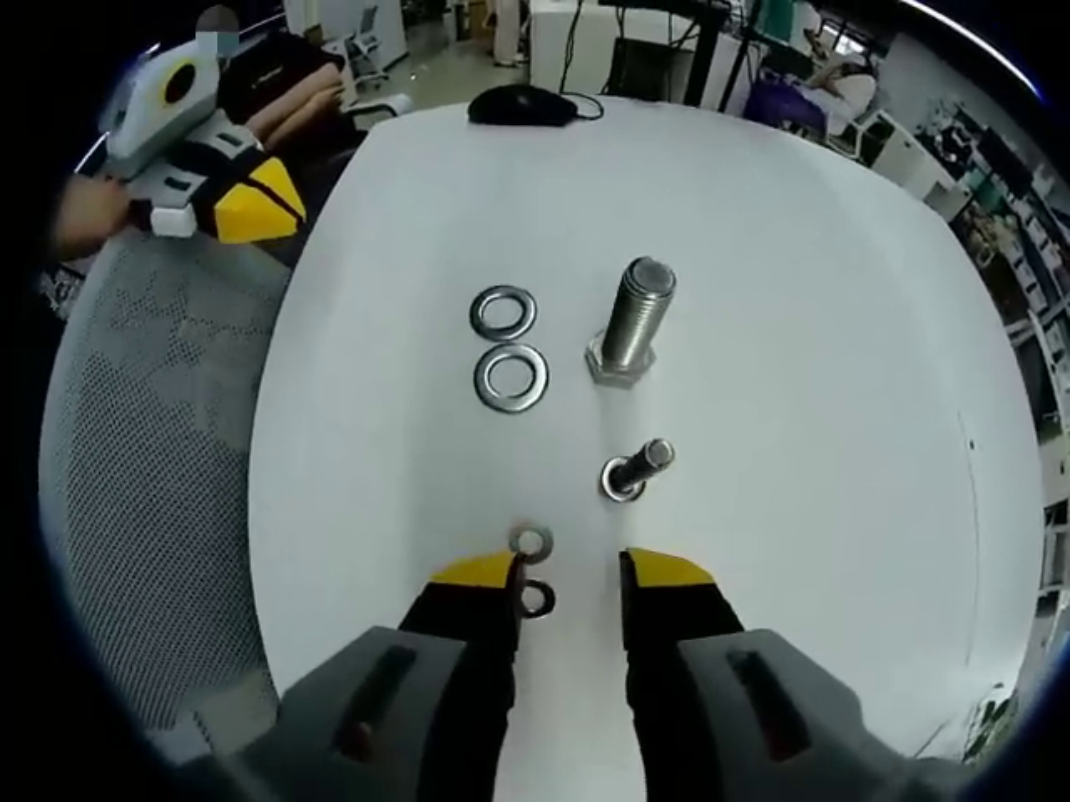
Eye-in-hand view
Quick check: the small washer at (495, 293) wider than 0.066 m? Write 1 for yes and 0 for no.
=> 0
